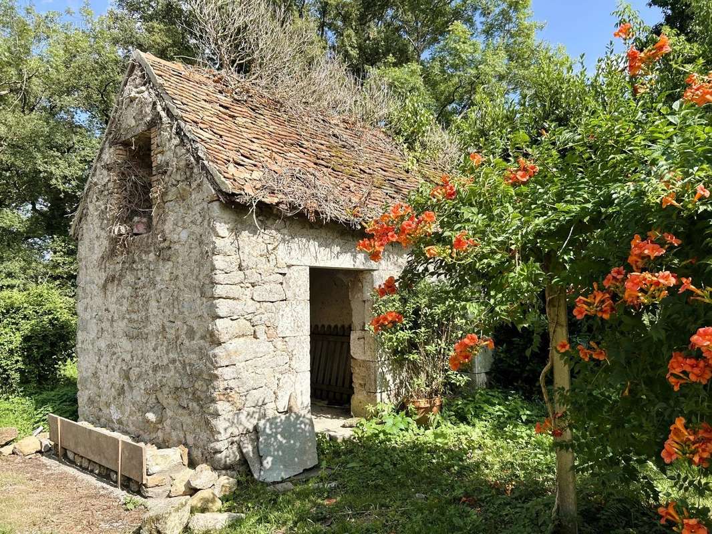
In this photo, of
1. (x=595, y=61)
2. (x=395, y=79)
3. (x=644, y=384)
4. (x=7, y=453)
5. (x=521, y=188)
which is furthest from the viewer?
(x=395, y=79)

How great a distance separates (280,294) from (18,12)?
17.4 metres

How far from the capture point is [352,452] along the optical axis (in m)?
5.84

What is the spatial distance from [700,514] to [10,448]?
7984 millimetres

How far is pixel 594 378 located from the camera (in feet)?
8.43

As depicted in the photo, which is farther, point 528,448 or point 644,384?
point 528,448

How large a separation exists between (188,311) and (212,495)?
198cm

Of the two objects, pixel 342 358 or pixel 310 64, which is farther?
pixel 310 64

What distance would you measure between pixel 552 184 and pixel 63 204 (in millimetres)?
16795

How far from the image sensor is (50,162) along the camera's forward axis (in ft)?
47.3

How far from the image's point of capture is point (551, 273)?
3.20m

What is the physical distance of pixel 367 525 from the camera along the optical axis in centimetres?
404

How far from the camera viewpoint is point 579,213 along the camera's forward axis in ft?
9.28

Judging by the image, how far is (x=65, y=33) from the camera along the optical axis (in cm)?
1634

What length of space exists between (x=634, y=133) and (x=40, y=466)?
7.40m

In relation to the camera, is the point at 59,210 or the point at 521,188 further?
the point at 59,210

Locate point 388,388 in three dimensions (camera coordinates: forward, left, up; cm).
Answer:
(714, -46, -173)

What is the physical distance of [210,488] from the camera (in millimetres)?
4953

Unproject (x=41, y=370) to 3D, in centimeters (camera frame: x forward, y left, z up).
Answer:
(955, 597, -197)

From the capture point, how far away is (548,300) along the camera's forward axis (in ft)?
11.9

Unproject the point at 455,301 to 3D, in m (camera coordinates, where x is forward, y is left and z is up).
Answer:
(3.67, -0.73, -0.25)

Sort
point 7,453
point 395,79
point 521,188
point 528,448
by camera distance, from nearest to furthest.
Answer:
point 521,188 < point 528,448 < point 7,453 < point 395,79

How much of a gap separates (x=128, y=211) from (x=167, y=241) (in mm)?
1174
